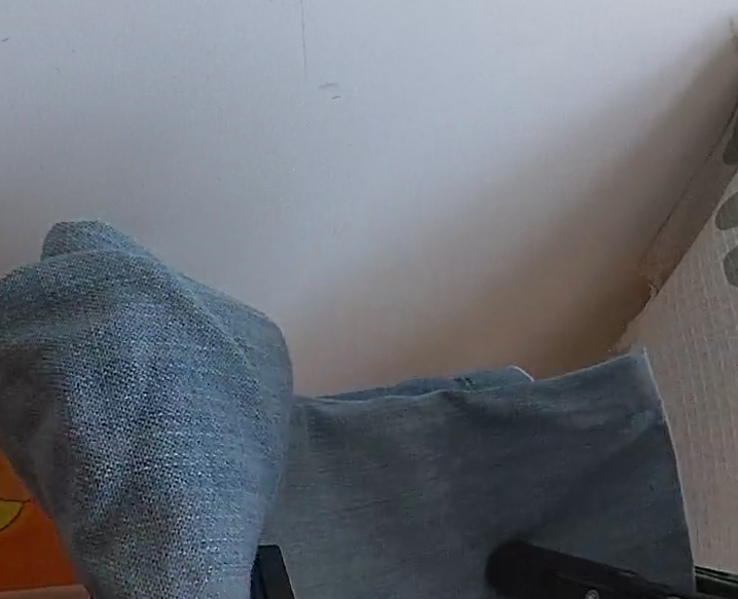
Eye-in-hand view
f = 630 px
Q: Could you tell me how far apart the spot at pixel (621, 319) and the spot at pixel (218, 25) really are in inches? Just the number.
A: 14.2
Q: Range to the spot at pixel (436, 540) in inches? Just the number.
A: 7.5
Q: How far is the spot at pixel (302, 215) from me, looking through this camera in inches? Just the number.
A: 8.8
Q: Find the depth of the spot at pixel (139, 89). (in inches) Just the number.
A: 6.3
Q: what depth is the spot at pixel (621, 319) at
(in inches) Just the number.
A: 17.1
